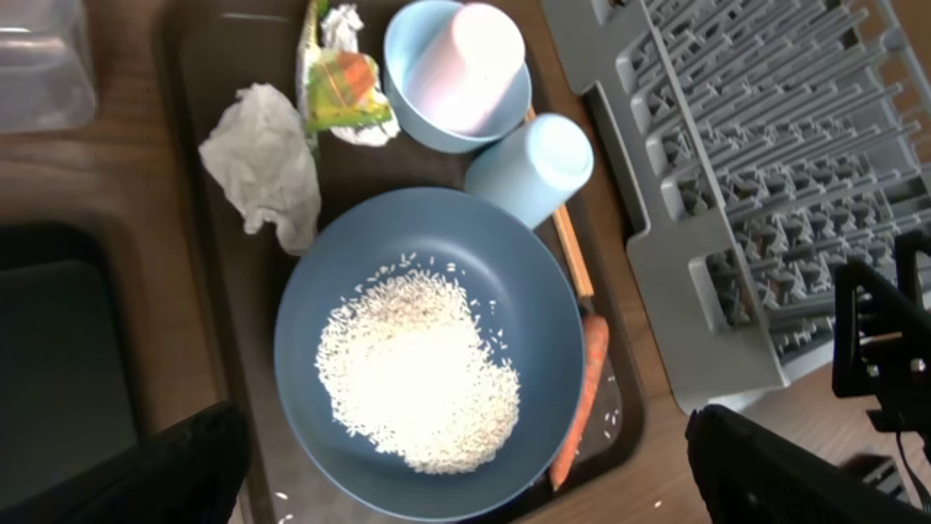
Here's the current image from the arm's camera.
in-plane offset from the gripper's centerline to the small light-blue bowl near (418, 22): left 0.038 metres, up 0.079 metres
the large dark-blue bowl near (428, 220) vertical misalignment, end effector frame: down 0.045 metres
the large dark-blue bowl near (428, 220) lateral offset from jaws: left 0.028 metres
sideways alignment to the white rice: left 0.033 metres
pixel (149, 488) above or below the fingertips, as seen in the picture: below
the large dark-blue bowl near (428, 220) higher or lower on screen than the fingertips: higher
